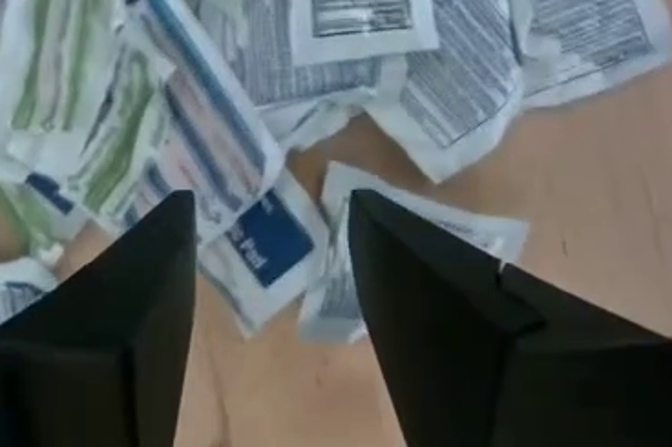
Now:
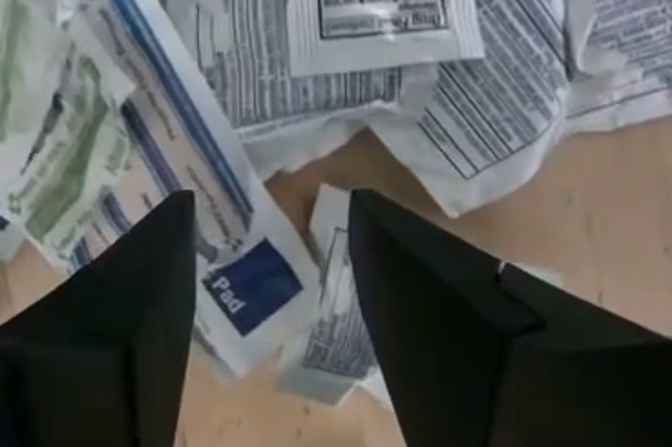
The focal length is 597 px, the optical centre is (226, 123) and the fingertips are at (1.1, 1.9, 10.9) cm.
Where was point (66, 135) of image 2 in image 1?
[117, 121]
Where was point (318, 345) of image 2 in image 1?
[332, 299]
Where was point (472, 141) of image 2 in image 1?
[445, 116]
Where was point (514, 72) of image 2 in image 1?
[474, 58]
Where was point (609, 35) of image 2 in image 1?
[549, 29]
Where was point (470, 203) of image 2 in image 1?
[449, 169]
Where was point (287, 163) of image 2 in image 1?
[299, 141]
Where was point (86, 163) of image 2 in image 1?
[134, 141]
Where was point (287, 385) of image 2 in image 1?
[308, 334]
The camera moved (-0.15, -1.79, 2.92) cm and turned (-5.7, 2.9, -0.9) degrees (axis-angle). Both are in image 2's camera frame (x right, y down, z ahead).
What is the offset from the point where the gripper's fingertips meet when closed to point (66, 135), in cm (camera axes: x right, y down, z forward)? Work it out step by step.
In image 1: (117, 121)
Lens distortion: small
With the camera's turn undone = (117, 121) rotated by (5.7, -2.9, 0.9) degrees = (85, 59)
Disparity in y = 59 − 135 = -76 px
Pixels from centre = 59 − 123 = -64 px
Depth = (focal length × move down − pixels from centre × move ahead) ÷ disparity = (597 × (-1.79) − (-64) × 2.92) ÷ (-76) = (-1068.63 − (-186.88)) ÷ (-76) = -881.75 ÷ (-76) = 11.6 cm
Right of the camera = (x − centre x) × depth ÷ focal length = (66 − 226) × 11.6 ÷ 597 = -3.1 cm
Down from the camera = (y − centre y) × depth ÷ focal length = (135 − 123) × 11.6 ÷ 597 = 0.2 cm
Offset = (right, down, depth) − fingertips = (-3.1, 0.2, 11.6) − (1.1, 1.9, 10.9) = (-4.2, -1.7, 0.7) cm
Between the fingers? maybe
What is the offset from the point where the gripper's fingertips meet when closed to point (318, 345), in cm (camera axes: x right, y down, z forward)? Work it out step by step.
In image 1: (332, 299)
Lens distortion: small
With the camera's turn undone = (332, 299) rotated by (5.7, -2.9, 0.9) degrees = (297, 236)
Disparity in y = 236 − 345 = -109 px
Pixels from centre = 236 − 123 = 113 px
Depth = (focal length × move down − pixels from centre × move ahead) ÷ disparity = (597 × (-1.79) − 113 × 2.92) ÷ (-109) = (-1068.63 − 329.96) ÷ (-109) = -1398.59 ÷ (-109) = 12.8 cm
Right of the camera = (x − centre x) × depth ÷ focal length = (318 − 226) × 12.8 ÷ 597 = 2.0 cm
Down from the camera = (y − centre y) × depth ÷ focal length = (345 − 123) × 12.8 ÷ 597 = 4.8 cm
Offset = (right, down, depth) − fingertips = (2.0, 4.8, 12.8) − (1.1, 1.9, 10.9) = (0.9, 2.9, 1.9) cm
Between the fingers? no
